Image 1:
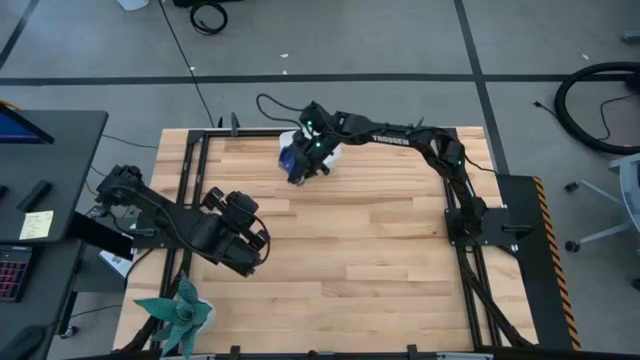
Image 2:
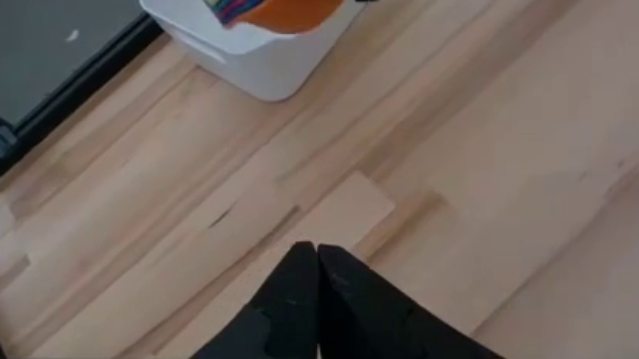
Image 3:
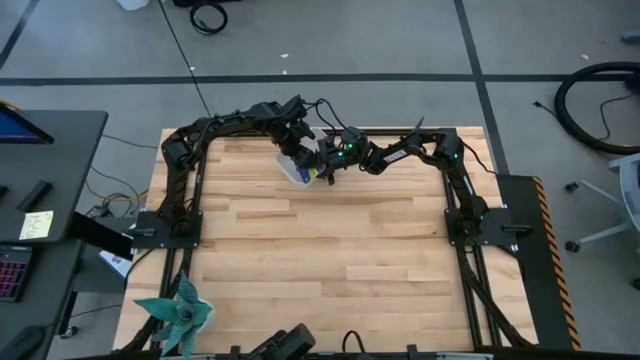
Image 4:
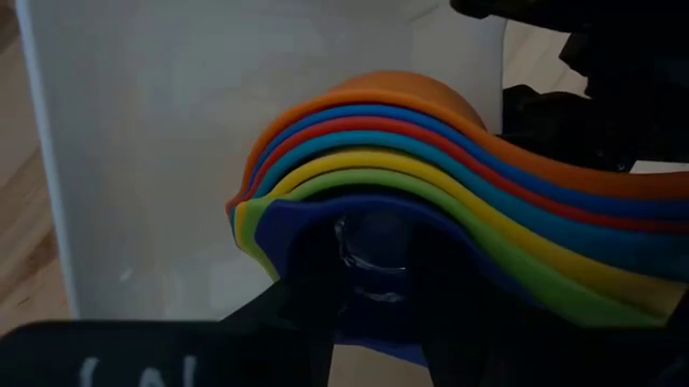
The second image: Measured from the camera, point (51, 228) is 42.1 centimetres away.
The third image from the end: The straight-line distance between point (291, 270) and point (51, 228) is 40.5 centimetres.
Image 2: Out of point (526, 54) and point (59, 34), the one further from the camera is point (59, 34).
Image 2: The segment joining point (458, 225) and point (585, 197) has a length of 8.0 centimetres.
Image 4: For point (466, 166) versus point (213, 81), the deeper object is point (213, 81).
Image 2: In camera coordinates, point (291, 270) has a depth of 8.9 centimetres.
